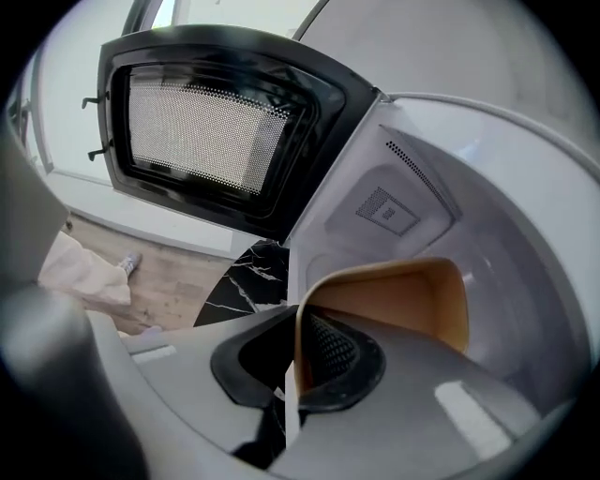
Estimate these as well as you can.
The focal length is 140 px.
**Question:** Distance from camera: which is greater, pixel 253,152 or pixel 266,273? Reply in plain English.
**Answer:** Seen from the camera, of pixel 253,152 and pixel 266,273 the further one is pixel 266,273.

**Question:** Depth-wise, which is further back, pixel 309,221 or pixel 342,141? Reply in plain English.
**Answer:** Of pixel 309,221 and pixel 342,141, the one sitting further away is pixel 309,221.

**Question:** So how far away from us is pixel 397,292 in this picture? Reply in plain English.
**Answer:** The depth at pixel 397,292 is 0.125 meters.

**Question:** Tell me the distance from the viewpoint to pixel 266,286. Reply in plain English.
**Answer:** Pixel 266,286 is at a depth of 0.192 meters.

**Question:** Tell me the distance between the camera and pixel 206,280. Reply in plain English.
**Answer:** Looking through the camera, pixel 206,280 is about 0.723 meters away.

**Question:** How far off is pixel 266,273 from pixel 206,280? Reply in plain English.
**Answer:** The actual distance between pixel 206,280 and pixel 266,273 is close to 0.753 meters.

